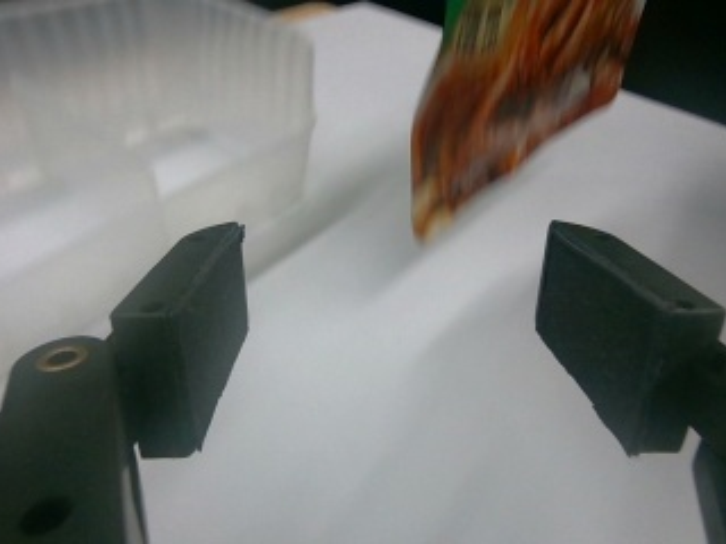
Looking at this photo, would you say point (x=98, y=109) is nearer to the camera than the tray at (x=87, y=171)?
no
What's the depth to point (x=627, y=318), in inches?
3.1 in
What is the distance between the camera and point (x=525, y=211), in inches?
13.2 in
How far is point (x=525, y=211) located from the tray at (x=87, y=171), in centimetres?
26.8 cm
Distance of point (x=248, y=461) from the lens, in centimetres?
19.2 cm
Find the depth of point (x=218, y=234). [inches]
3.9 in
